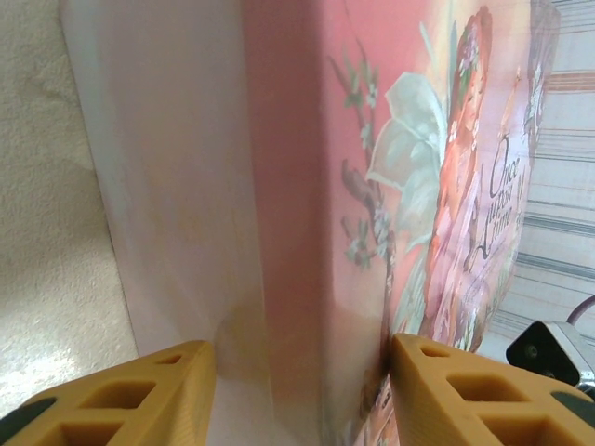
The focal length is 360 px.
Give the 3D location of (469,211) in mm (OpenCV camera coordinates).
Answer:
(62, -3, 128)

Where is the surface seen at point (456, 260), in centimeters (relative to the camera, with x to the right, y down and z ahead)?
(5.7, 1.4, 12.7)

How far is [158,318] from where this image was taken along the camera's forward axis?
0.11 meters

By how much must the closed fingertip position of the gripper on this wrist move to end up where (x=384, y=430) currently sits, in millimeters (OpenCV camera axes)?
(24, 24, 5)

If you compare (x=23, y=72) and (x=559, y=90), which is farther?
(x=559, y=90)

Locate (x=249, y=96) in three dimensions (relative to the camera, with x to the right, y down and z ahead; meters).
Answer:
(-0.007, -0.021, 0.060)

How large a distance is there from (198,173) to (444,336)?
11.3 centimetres

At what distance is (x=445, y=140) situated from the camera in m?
0.09

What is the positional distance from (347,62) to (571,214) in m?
0.69

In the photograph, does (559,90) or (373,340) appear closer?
(373,340)

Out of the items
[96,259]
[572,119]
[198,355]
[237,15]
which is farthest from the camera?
[572,119]

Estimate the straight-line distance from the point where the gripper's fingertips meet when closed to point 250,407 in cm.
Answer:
1.7

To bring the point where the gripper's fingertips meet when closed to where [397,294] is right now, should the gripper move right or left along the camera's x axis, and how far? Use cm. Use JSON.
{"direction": "right", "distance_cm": 2.5}

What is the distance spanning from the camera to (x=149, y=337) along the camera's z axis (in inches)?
4.60

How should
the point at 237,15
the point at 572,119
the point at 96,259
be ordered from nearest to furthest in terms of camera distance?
the point at 237,15, the point at 96,259, the point at 572,119

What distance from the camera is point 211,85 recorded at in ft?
0.21

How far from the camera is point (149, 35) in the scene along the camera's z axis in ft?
0.23

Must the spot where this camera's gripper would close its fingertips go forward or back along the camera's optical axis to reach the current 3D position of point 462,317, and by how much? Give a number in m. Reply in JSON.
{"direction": "forward", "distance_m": 0.063}

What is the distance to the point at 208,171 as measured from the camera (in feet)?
0.24

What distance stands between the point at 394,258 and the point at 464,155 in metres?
0.05

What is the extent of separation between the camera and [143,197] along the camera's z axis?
0.09 metres

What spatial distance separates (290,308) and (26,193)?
7.7cm

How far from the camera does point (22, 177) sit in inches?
3.61

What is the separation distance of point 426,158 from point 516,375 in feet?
0.16

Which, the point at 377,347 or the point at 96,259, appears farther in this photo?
the point at 96,259

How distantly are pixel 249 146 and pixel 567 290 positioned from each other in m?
0.73

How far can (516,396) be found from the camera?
0.207 ft
